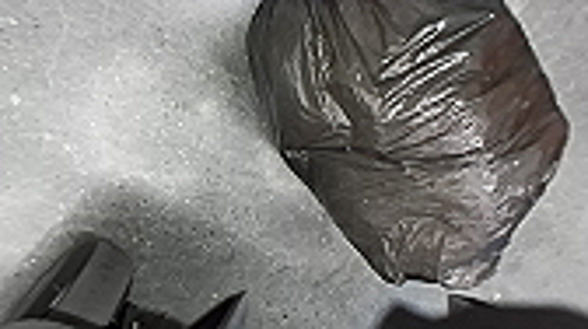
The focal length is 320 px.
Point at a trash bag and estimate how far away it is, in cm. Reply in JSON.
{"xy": [407, 99], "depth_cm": 23.6}
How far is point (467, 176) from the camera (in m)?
0.25
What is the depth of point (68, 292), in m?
0.30
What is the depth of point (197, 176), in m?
0.43
